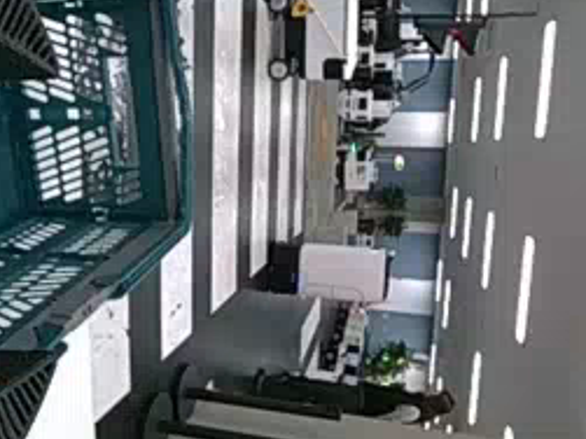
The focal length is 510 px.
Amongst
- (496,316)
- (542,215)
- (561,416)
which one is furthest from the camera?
(496,316)

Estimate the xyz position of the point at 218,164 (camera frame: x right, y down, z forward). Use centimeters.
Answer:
(-48.1, -35.0, 320.2)

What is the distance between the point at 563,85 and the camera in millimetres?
5297

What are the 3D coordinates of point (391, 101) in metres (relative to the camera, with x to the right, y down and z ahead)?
(1.819, -2.224, 9.728)

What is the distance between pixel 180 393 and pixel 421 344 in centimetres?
1216.2

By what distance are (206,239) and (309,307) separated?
483.0 centimetres

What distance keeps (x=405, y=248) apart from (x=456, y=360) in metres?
4.11

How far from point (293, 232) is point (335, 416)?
3.27 m

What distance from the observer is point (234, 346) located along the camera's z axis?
151.40 inches

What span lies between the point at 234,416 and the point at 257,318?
4.973 ft

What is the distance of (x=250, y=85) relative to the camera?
3.81m

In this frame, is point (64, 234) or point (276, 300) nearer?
point (64, 234)

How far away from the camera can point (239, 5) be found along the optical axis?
339.2 cm

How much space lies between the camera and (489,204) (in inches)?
337.66

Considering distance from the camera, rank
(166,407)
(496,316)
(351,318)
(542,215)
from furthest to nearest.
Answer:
(351,318) → (496,316) → (542,215) → (166,407)

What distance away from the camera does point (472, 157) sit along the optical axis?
10287mm

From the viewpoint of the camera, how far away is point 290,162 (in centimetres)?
546.4

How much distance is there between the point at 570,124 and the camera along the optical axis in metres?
5.03

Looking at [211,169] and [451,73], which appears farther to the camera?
[451,73]

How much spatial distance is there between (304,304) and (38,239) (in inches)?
270.36

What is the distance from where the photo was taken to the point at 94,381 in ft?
6.28

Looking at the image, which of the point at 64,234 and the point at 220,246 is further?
the point at 220,246

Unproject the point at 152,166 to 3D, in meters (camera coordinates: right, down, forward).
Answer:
(-0.115, -0.043, 0.404)
